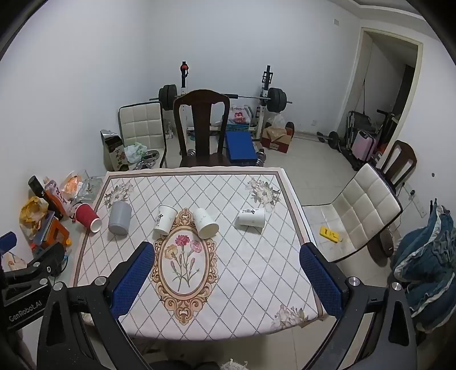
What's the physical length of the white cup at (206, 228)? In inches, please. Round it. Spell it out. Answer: Four inches
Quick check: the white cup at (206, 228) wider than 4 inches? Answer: No
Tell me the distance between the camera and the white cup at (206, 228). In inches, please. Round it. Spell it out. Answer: Twenty-one inches
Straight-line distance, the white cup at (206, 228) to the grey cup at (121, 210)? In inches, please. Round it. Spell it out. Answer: Twelve inches
